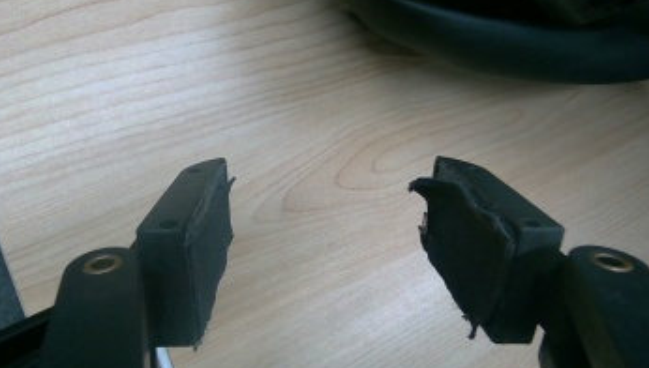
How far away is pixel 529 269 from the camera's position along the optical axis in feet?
0.26

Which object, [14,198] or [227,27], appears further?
[227,27]

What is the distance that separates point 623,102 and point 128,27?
29.8cm

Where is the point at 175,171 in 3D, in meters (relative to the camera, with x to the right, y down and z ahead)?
(-0.069, -0.006, 0.186)

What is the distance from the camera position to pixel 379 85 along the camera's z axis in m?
0.23

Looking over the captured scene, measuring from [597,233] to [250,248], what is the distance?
0.651ft

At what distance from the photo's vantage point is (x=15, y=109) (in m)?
0.17

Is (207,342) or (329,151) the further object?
(329,151)

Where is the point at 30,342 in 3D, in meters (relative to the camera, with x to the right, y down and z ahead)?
(-0.050, 0.027, 0.065)

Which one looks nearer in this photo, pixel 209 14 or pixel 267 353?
pixel 267 353

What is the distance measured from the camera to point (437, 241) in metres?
0.11

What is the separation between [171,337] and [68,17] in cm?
18.2

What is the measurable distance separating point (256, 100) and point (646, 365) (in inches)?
7.16

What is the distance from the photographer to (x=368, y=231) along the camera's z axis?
204mm

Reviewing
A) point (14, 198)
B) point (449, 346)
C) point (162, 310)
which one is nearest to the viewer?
point (162, 310)

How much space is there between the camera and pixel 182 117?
19.3cm

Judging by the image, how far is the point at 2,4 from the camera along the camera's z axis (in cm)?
18.4

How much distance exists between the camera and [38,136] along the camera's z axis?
6.85 inches

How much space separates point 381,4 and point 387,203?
3.73 inches

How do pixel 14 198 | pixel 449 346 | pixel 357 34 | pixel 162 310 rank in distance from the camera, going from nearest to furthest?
pixel 162 310
pixel 14 198
pixel 449 346
pixel 357 34

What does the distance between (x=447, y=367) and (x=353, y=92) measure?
0.15 m

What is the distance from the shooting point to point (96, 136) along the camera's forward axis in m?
0.18

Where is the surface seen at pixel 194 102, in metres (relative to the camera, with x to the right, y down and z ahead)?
(-0.064, -0.040, 0.197)
